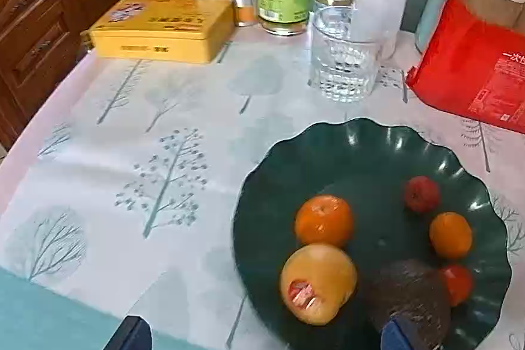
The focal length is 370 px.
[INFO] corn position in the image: no corn in this image
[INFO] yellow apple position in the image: (317, 284)
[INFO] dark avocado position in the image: (412, 297)
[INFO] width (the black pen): can't see any black pen
